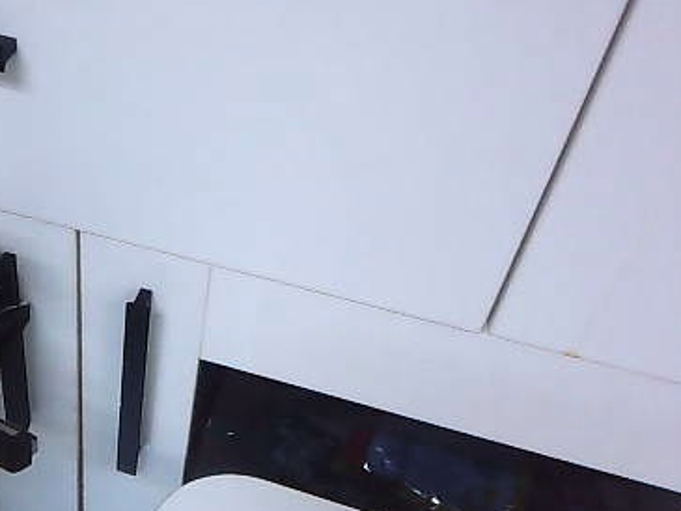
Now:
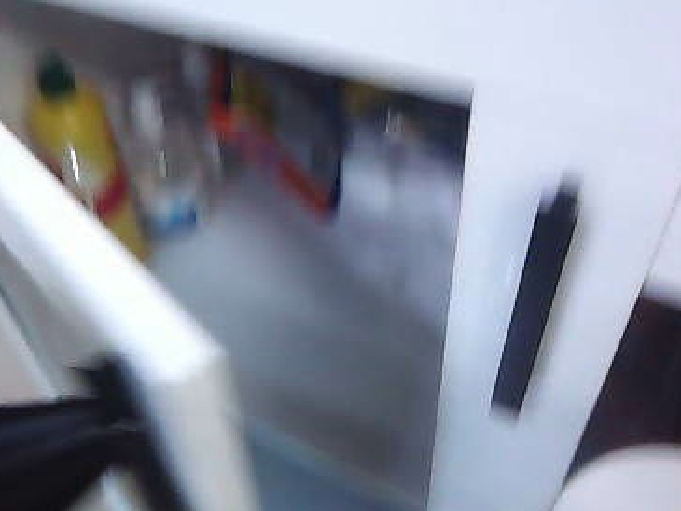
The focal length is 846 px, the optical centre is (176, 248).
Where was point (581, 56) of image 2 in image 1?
[139, 205]
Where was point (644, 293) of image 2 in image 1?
[200, 361]
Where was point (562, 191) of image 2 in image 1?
[140, 291]
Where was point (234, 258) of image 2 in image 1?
out of view
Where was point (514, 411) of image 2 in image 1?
[133, 464]
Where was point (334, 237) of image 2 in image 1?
hidden
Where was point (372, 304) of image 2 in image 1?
hidden
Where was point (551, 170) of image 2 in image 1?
[133, 279]
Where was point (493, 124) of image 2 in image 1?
[94, 249]
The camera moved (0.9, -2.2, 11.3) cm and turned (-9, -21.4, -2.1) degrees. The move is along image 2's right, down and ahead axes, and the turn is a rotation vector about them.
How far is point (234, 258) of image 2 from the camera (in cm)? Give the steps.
In image 1: out of view, so can't triangulate
Estimated depth: about 76.2 cm
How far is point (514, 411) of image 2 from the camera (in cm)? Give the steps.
In image 1: (133, 464)
Lens distortion: small
With the camera's turn undone = (133, 464) rotated by (9, 21.4, 2.1) degrees = (450, 337)
Parallax in y = 337 - 411 = -74 px
Pixels from centre = 337 - 248 = 89 px
Depth = (focal length * move down - pixels from centre * move ahead) / parallax = (846 * (-2.2) - 89 * 11.3) / (-74) = (-1861.2 - 1005.7) / (-74) = -2866.9 / (-74) = 38.7 cm
